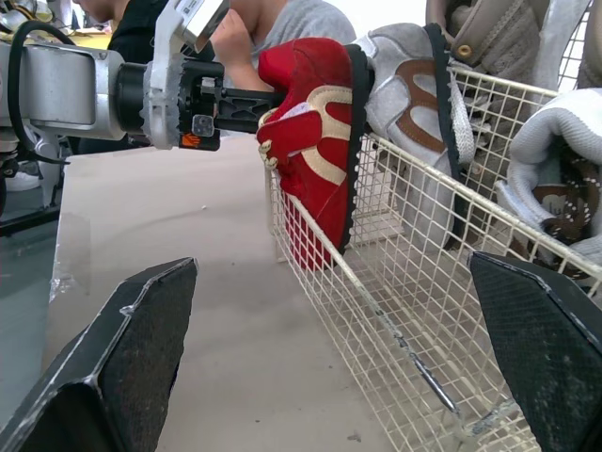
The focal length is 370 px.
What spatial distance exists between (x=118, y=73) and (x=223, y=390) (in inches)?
8.92

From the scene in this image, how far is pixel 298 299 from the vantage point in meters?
0.31

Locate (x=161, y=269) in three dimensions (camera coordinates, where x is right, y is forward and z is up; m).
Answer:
(-0.032, 0.085, -0.009)

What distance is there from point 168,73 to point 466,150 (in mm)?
206

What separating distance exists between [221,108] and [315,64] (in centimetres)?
7.5

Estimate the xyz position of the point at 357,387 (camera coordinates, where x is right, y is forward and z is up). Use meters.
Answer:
(0.038, 0.244, -0.106)

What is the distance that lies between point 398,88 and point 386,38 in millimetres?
39

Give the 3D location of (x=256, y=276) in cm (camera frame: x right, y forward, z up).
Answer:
(-4.0, 33.8, -4.3)

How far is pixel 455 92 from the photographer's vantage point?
247mm

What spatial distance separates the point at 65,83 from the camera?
0.24 metres

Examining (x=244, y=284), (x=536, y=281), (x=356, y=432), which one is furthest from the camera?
(x=244, y=284)

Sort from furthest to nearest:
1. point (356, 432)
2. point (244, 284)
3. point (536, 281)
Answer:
point (244, 284), point (356, 432), point (536, 281)

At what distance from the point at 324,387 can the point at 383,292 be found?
0.11m

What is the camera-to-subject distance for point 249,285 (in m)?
0.33

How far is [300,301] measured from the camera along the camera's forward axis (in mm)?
311

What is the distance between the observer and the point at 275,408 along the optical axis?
0.23 m

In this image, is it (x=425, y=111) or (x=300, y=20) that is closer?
(x=425, y=111)

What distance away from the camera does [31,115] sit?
24.0 centimetres

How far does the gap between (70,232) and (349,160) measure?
1.090 feet

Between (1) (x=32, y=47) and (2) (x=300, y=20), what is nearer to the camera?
(1) (x=32, y=47)

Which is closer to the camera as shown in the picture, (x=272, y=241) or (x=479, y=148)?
(x=479, y=148)

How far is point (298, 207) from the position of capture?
0.806ft

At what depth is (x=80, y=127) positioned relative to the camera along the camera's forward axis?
24.7 centimetres
